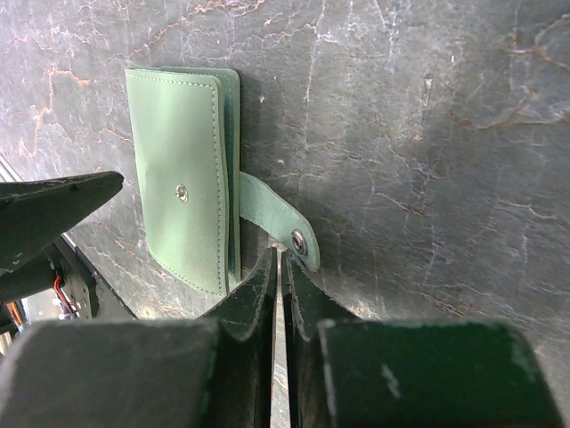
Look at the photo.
How far away does the point at (156, 391) sit from the point where this was shot? A rough figure will do.
3 centimetres, roughly.
Distance from camera: which is greater, the point at (534, 46) or the point at (112, 123)?
That would be the point at (112, 123).
The point at (405, 144) and the point at (299, 314): which of them is farther from the lens?
The point at (405, 144) is farther.
What's the camera depth reading for the point at (84, 358)? A rough figure will do.
Looks like 3 centimetres.
Camera-to-point at (189, 51) range? A rough figure will do.
16 centimetres.
